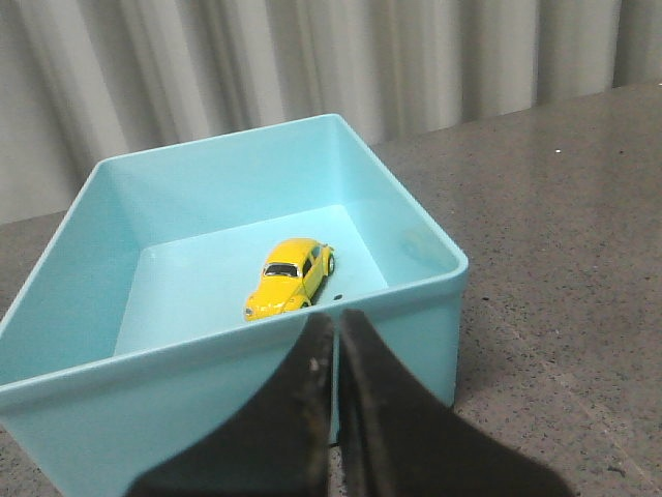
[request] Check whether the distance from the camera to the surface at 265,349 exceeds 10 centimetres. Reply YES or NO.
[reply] YES
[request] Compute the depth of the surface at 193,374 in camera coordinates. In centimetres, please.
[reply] approximately 24.2 centimetres
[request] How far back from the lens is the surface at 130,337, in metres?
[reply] approximately 0.400 metres
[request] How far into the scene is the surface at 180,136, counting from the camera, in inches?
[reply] approximately 27.3 inches
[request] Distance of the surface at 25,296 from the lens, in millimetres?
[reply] approximately 287 millimetres
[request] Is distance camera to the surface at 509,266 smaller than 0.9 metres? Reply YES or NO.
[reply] YES
